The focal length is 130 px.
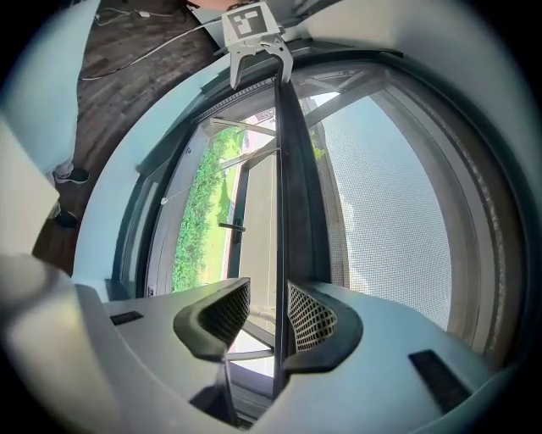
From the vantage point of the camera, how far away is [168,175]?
1.102 feet

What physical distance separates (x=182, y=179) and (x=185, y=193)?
0.050 meters

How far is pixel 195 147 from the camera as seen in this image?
1.385 ft

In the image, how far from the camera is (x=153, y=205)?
297 millimetres

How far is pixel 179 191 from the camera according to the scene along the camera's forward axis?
364 mm

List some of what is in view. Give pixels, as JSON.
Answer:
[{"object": "bar", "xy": [292, 195]}]

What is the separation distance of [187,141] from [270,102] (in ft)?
1.119

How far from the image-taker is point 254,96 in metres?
0.355

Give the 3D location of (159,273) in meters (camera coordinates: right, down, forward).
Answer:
(-0.304, 0.160, 0.271)

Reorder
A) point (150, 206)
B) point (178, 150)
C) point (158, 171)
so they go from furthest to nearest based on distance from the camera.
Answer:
point (158, 171)
point (178, 150)
point (150, 206)

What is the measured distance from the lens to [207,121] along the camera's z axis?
17.22 inches

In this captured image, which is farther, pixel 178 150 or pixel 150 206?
pixel 178 150

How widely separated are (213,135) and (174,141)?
0.893ft

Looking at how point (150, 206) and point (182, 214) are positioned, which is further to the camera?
point (182, 214)

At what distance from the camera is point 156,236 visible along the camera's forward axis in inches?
10.88

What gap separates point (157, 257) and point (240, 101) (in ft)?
1.879

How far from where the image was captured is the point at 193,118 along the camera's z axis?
0.429m

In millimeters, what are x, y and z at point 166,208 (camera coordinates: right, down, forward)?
(-299, -18, 312)
